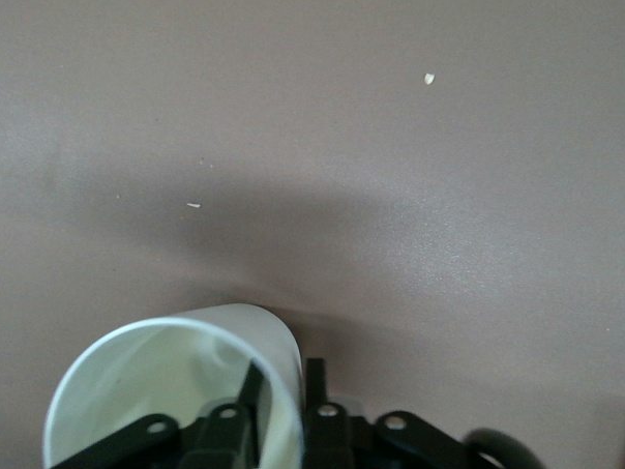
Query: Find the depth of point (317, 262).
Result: That's 7.5 inches.
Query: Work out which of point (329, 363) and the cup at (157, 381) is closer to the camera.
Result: The nearer one is the cup at (157, 381).
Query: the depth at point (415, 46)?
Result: Around 7.4 inches.
